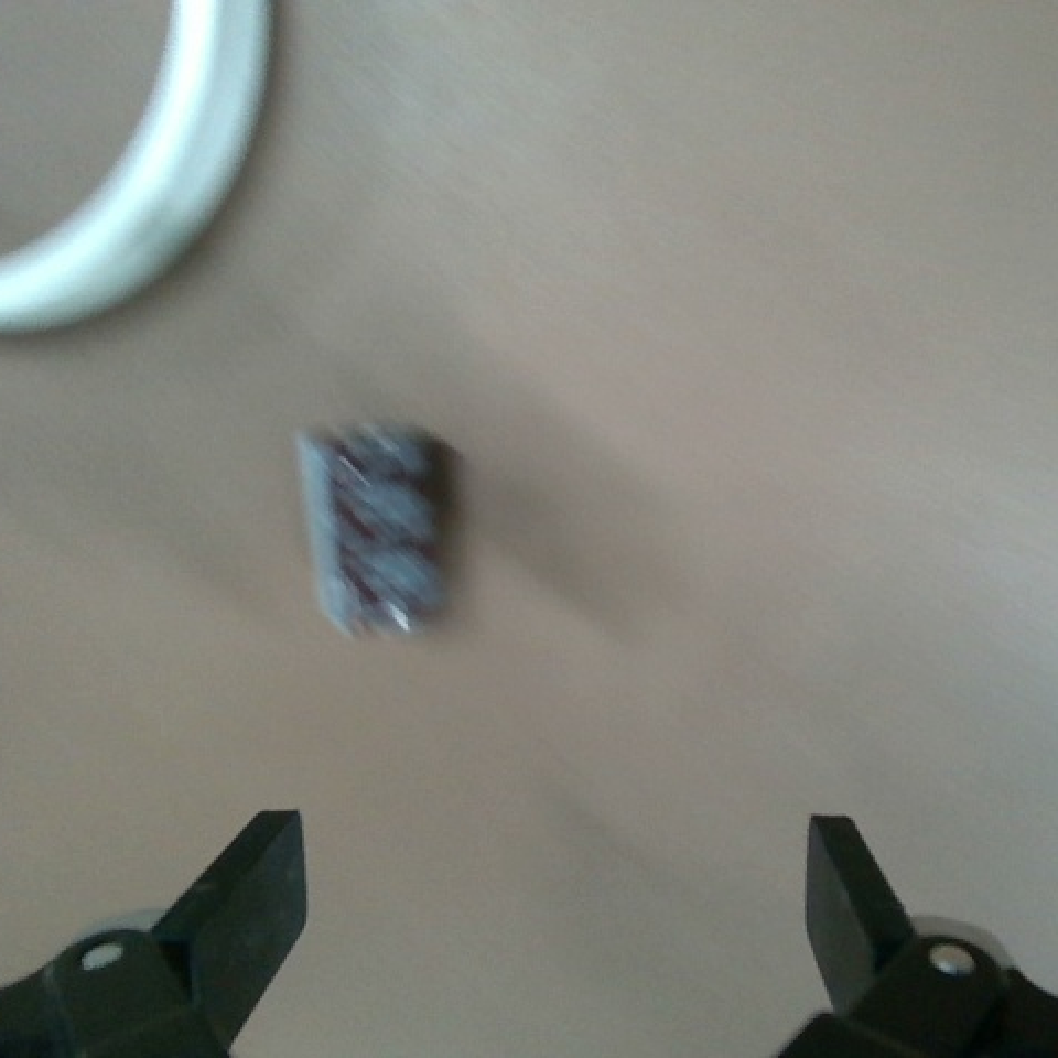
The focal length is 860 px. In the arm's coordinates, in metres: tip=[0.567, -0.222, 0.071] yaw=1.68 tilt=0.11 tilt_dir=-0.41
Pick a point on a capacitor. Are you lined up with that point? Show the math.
Capacitor: pixel (380, 523)
Spot straight below the gripper: (587, 708)
Error right in the image ≈ -0.048 m
Error up in the image ≈ 0.057 m
Image right, in the arm's axes = (cos(yaw), sin(yaw)) = (cos(1.68), sin(1.68)) = (-0.109, 0.994)
Image up, in the arm's axes = (-sin(yaw), cos(yaw)) = (-0.994, -0.109)
Move = error right × image right + error up × image up = -0.048 × (-0.109, 0.994) + 0.057 × (-0.994, -0.109) = (-0.051, -0.054) m
New position = tip + move = (0.567, -0.222) + (-0.051, -0.054) = (0.516, -0.276) m
Distance to move = √((-0.051)² + (-0.054)²) = 0.074 m
Lined up (within 0.02 m)? 0.074 ≥ 0.02, so no
